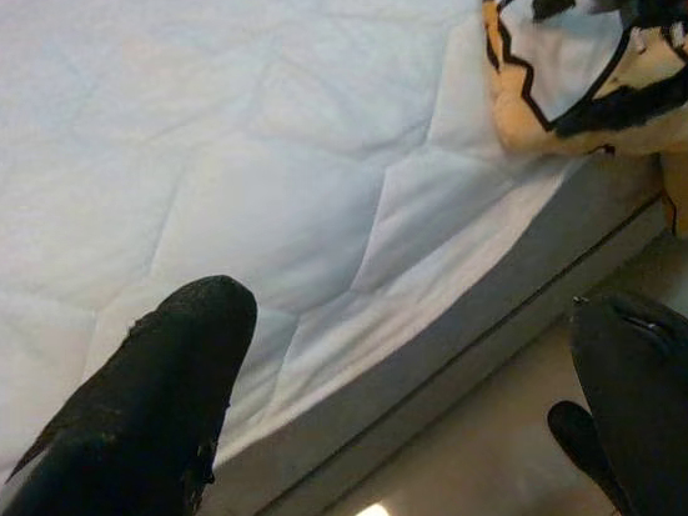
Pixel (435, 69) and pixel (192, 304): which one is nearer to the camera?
Pixel (192, 304), I think.

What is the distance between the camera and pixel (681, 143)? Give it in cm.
Roughly 32.0 cm.

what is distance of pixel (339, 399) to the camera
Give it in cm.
Roughly 36.6 cm.

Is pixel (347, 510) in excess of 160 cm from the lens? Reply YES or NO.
NO

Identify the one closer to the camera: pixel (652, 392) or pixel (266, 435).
Going with pixel (652, 392).

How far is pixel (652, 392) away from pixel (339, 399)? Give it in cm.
Around 31.0 cm.

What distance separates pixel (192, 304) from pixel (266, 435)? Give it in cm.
Around 25.4 cm.

